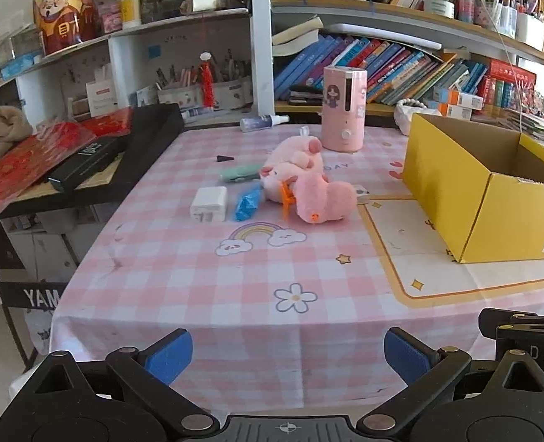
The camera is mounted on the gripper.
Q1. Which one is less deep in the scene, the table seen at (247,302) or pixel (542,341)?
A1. Pixel (542,341)

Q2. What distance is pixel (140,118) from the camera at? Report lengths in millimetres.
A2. 697 millimeters

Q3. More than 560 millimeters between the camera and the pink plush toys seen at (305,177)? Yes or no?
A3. No

